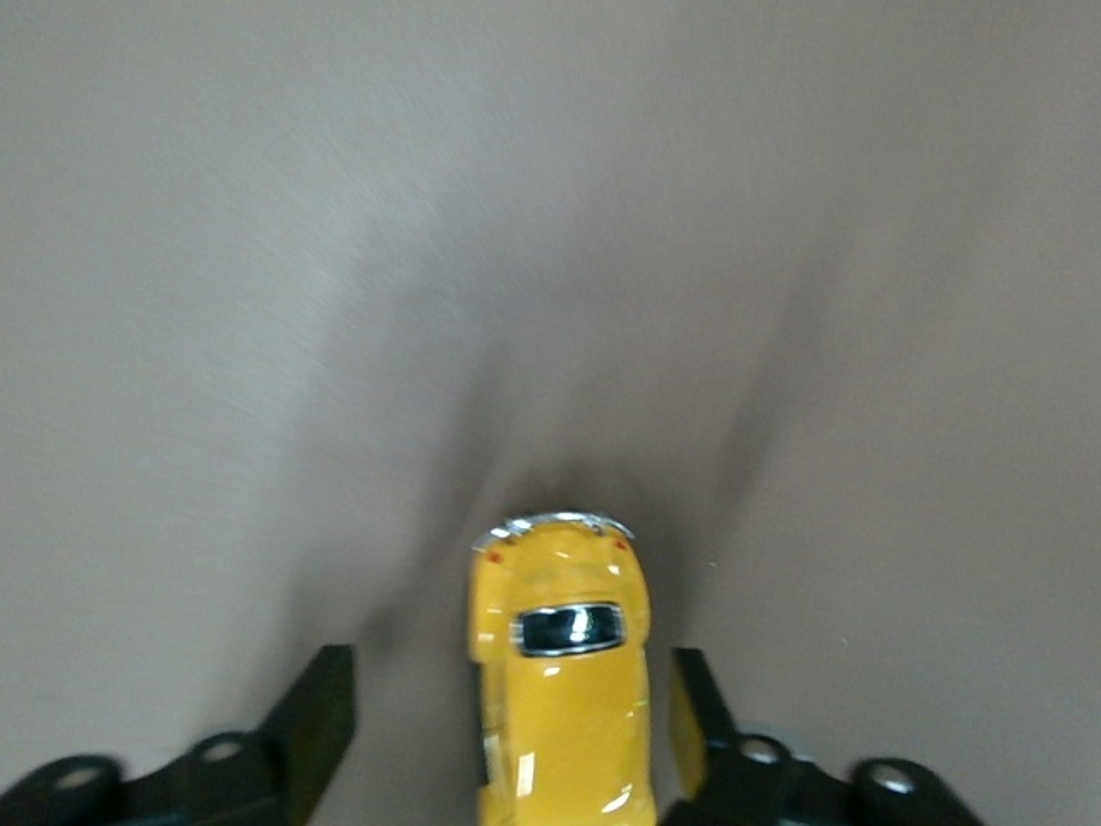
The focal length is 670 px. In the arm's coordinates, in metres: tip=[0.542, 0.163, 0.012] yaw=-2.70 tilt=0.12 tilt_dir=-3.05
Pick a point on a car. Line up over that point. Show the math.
Car: pixel (511, 675)
Going straight down, the gripper lands at: (514, 672)
Gap right in the picture ~ -0.002 m
Gap up in the picture ~ 0.008 m
Picture right, in the arm's axes = (cos(yaw), sin(yaw)) = (cos(-2.70), sin(-2.70)) = (-0.904, -0.427)
Picture up, in the arm's axes = (-sin(yaw), cos(yaw)) = (0.427, -0.904)
Move = gap right * picture right + gap up * picture up = -0.002 * (-0.904, -0.427) + 0.008 * (0.427, -0.904) = (0.005, -0.006) m
New position = tip + move = (0.542, 0.163) + (0.005, -0.006) = (0.547, 0.157) m
Distance to move = sqrt(0.005**2 + (-0.006)**2) = 0.008 m
Lined up before moving (within 0.02 m)? 0.008 < 0.02, so yes
